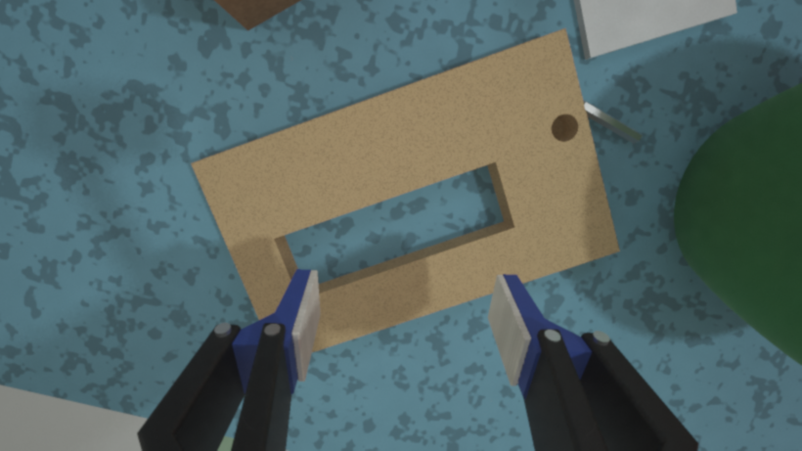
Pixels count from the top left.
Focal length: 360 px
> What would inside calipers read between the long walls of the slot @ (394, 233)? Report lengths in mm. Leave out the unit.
37
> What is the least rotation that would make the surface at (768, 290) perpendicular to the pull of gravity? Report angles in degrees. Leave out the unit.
82
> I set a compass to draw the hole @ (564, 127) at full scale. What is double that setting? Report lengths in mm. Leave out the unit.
14
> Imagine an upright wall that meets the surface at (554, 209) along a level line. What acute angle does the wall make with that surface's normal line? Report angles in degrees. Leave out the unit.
0
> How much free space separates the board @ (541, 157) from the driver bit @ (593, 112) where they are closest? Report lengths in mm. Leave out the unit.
4
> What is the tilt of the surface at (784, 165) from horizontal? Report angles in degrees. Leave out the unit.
80
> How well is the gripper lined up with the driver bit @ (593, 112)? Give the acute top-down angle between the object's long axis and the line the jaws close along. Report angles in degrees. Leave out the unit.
27
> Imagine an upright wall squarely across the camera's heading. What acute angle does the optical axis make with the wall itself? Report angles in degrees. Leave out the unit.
12
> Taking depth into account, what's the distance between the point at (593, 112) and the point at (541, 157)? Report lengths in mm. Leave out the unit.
42
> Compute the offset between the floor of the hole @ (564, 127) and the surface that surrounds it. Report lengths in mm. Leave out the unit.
15
